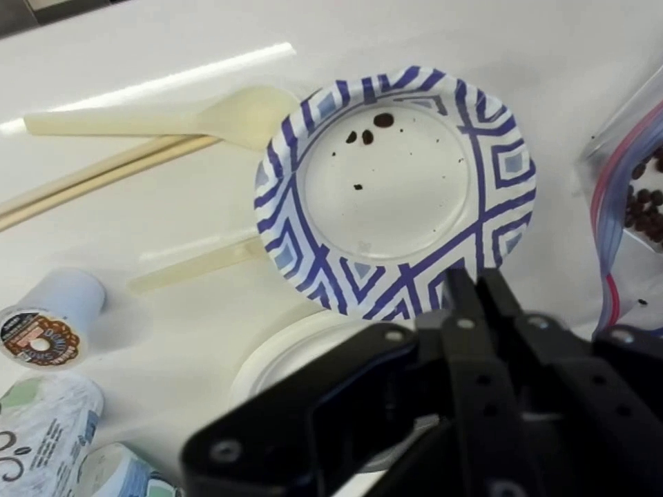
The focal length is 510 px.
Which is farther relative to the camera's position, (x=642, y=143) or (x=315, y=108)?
(x=642, y=143)

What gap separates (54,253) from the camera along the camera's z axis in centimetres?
32.3

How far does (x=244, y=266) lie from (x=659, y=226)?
0.270m

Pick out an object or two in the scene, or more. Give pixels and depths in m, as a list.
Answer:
- coffee pod (47, 318): 0.290 m
- spoon (244, 118): 0.269 m
- paper plate (394, 200): 0.304 m

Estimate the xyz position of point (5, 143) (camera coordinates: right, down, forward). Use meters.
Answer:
(-0.172, -0.056, 0.287)

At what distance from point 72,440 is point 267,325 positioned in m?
0.137

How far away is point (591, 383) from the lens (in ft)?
0.301

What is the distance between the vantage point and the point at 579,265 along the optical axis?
1.096 ft

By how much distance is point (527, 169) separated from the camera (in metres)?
0.256

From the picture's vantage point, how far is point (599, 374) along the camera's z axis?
0.310 feet

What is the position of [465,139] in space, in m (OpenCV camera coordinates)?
(0.075, -0.061, 0.279)

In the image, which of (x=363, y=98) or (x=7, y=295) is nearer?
(x=363, y=98)

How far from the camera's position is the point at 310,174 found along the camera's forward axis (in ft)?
0.949

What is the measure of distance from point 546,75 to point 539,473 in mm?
249

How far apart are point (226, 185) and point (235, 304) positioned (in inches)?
3.44

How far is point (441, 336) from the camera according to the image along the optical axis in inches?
4.71

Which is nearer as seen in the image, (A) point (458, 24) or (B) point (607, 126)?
(A) point (458, 24)

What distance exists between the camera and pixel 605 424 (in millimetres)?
81
